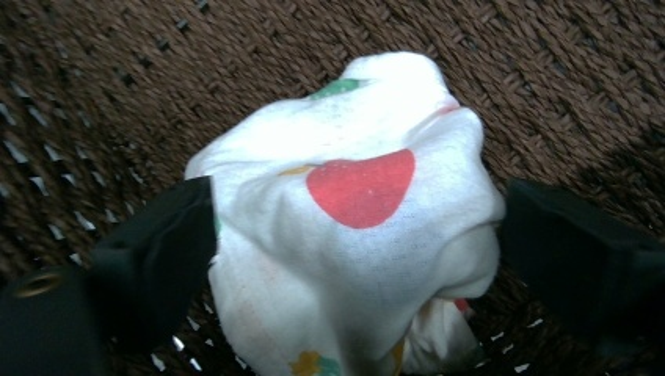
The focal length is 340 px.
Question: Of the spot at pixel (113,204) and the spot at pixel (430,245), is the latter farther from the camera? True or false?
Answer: False.

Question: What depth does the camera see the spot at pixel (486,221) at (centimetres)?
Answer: 8.6cm.

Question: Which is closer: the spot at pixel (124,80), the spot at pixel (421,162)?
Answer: The spot at pixel (421,162).

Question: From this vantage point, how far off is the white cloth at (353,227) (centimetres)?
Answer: 8.1cm.

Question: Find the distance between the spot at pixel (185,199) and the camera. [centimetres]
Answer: 8.2cm.

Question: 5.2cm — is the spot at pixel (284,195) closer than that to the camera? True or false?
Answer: False.

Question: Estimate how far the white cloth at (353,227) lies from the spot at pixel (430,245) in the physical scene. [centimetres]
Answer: 1.9cm.

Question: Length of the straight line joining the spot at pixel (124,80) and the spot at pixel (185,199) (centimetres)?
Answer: 10.7cm.

